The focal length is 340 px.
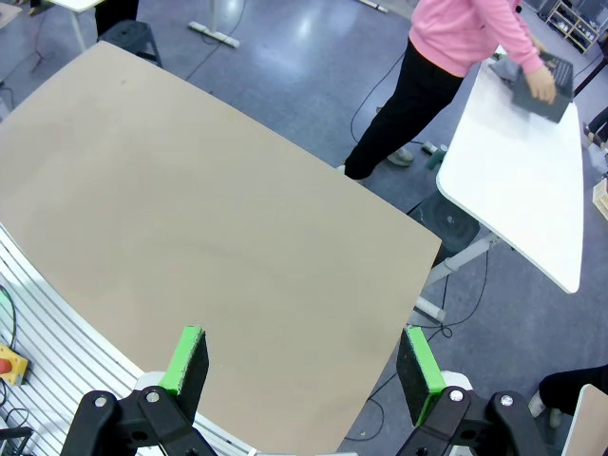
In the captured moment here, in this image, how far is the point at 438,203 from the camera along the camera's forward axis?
1404mm

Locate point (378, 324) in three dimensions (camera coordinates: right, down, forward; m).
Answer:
(0.147, 0.179, 0.674)

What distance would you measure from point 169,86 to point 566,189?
4.417ft

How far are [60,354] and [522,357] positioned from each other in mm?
2152

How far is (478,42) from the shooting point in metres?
0.92

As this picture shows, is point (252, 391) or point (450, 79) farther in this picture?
point (450, 79)

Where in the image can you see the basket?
(556, 100)

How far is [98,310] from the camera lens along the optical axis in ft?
1.88

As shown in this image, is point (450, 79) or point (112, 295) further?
point (450, 79)

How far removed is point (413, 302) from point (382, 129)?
941 millimetres

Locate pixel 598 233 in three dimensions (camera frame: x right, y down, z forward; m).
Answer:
(2.550, -0.024, 2.228)

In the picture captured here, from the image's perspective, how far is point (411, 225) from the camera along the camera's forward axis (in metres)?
0.78

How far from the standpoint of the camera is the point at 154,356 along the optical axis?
0.56m

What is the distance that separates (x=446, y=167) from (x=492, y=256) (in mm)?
1280

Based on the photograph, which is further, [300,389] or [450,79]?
[450,79]

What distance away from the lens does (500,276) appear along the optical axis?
6.019ft

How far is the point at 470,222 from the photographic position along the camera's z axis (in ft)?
4.59

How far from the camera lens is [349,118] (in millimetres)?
2081
